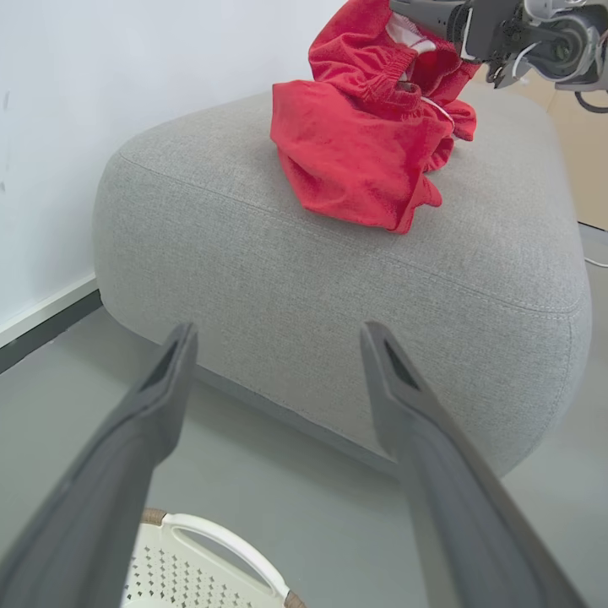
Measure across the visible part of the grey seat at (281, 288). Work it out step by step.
Physical span ≈ 52.5 cm
Endpoints: (103, 297), (586, 274)
Span in pixels = √((586 - 103)² + (297 - 274)²) = 484 px
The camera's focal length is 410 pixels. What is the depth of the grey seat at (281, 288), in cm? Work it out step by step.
Depth = focal length · physical span / span in pixels = 410 · 52.5 / 484 = 44.5 cm
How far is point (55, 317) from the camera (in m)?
0.604
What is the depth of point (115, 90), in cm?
55.6
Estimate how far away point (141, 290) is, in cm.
47.1
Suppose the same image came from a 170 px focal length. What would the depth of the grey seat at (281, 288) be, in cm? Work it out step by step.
Depth = focal length · physical span / span in pixels = 170 · 52.5 / 484 = 18.4 cm
